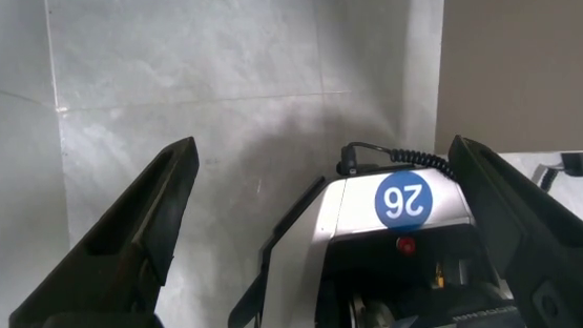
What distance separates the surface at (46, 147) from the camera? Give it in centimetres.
Roughly 66.1cm from the viewpoint.

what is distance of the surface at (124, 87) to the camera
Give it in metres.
I'd say 0.714m.

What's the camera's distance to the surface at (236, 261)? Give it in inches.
Roughly 29.5in.

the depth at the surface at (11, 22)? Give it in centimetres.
Looks like 59.5cm.

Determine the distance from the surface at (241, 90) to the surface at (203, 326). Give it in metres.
Roughly 0.519m in a straight line.

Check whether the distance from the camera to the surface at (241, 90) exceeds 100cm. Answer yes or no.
No

